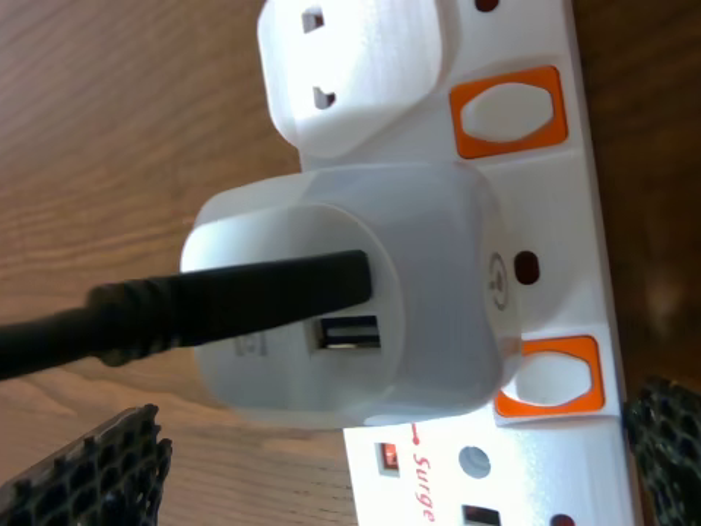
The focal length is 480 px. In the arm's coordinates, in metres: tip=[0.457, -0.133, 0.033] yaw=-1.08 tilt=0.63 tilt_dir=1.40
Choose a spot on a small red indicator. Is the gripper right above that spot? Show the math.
Small red indicator: pixel (384, 456)
Going straight down, the gripper lands at: (411, 409)
Gap right in the image ≈ -0.008 m
Gap up in the image ≈ -0.014 m
Image right, in the arm's axes = (cos(yaw), sin(yaw)) = (cos(-1.08), sin(-1.08)) = (0.471, -0.882)
Image up, in the arm's axes = (-sin(yaw), cos(yaw)) = (0.882, 0.471)
Move = gap right × image right + gap up × image up = -0.008 × (0.471, -0.882) + (-0.014) × (0.882, 0.471) = (-0.016, 0.000) m
Target = tip + move = (0.457, -0.133) + (-0.016, 0.000) = (0.441, -0.133) m
Distance to move = √((-0.016)² + 0.000²) = 0.016 m
Lined up (within 0.02 m)? 0.016 < 0.02, so yes
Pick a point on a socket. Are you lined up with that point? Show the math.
Socket: pixel (571, 249)
Going straight down, the gripper lands at: (411, 409)
Gap right in the image ≈ 0.033 m
Gap up in the image ≈ 0.038 m
Image right, in the arm's axes = (cos(yaw), sin(yaw)) = (cos(-1.08), sin(-1.08)) = (0.471, -0.882)
Image up, in the arm's axes = (-sin(yaw), cos(yaw)) = (0.882, 0.471)
Move = gap right × image right + gap up × image up = 0.033 × (0.471, -0.882) + 0.038 × (0.882, 0.471) = (0.049, -0.011) m
Target = tip + move = (0.457, -0.133) + (0.049, -0.011) = (0.506, -0.144) m
Distance to move = √(0.049² + (-0.011)²) = 0.050 m
Lined up (within 0.02 m)? 0.050 ≥ 0.02, so no
